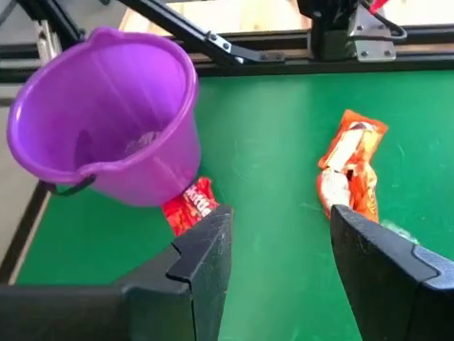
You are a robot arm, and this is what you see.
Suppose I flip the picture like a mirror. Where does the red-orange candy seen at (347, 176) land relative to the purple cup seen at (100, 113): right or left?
left
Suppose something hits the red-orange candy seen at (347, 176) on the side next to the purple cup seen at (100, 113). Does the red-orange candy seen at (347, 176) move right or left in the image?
right
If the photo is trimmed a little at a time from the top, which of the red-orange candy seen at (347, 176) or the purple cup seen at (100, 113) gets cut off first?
the purple cup
